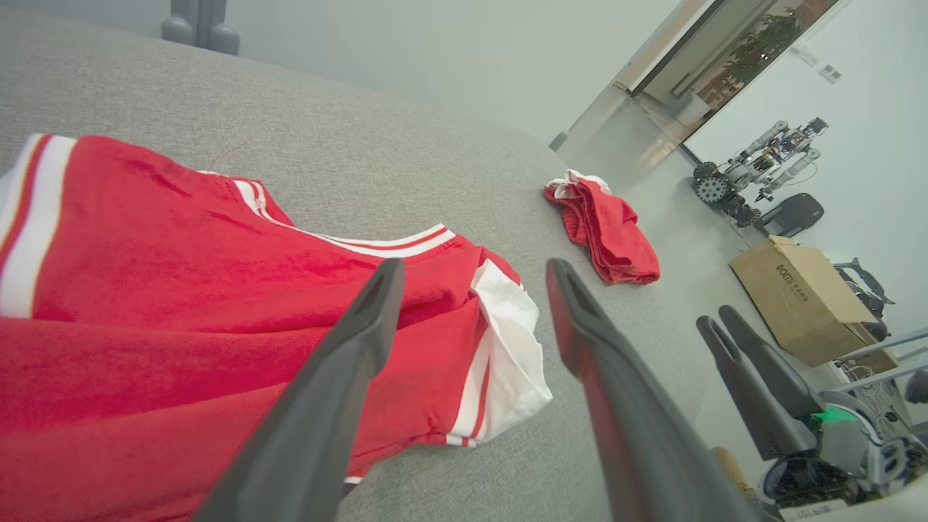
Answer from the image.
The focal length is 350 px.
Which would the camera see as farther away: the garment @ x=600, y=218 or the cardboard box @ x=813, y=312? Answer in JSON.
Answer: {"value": "cardboard box"}
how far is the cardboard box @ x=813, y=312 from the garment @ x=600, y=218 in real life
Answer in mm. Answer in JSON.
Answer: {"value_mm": 2066}
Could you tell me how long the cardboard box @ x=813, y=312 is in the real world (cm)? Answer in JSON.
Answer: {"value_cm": 71.2}
